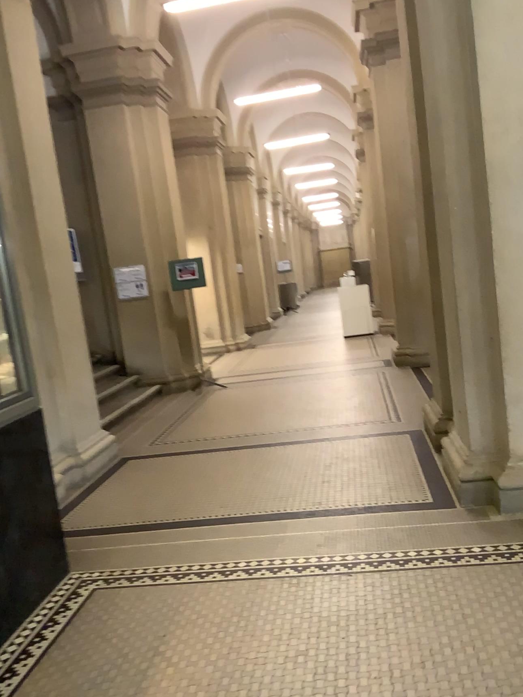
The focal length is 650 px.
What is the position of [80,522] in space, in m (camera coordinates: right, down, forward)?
(-1.18, 1.14, 4.22)

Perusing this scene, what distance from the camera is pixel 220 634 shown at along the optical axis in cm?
269

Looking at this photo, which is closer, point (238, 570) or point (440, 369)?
point (238, 570)

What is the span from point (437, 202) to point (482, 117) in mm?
512

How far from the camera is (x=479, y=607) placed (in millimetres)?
2636

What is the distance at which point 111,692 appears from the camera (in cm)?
241

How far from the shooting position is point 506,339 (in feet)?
11.4

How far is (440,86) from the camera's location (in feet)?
11.7

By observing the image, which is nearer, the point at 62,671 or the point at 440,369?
the point at 62,671

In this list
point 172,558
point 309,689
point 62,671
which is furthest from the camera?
point 172,558

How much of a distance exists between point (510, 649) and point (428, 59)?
3026 millimetres

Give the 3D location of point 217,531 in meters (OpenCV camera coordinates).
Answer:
(-0.26, 1.08, 3.82)

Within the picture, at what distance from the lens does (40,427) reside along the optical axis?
11.4ft

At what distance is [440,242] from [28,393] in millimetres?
2459

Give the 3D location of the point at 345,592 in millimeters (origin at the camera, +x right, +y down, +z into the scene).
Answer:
(382, 1106, 2916)

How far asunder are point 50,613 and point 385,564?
1.62m

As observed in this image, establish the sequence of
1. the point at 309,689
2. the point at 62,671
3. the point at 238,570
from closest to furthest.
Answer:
the point at 309,689
the point at 62,671
the point at 238,570

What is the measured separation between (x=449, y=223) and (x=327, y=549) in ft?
6.31

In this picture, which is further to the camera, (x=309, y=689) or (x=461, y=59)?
(x=461, y=59)

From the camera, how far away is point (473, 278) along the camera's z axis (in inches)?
142

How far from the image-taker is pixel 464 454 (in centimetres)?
380

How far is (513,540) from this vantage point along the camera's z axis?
3.18m

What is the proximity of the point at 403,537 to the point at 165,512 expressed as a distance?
1.60 m
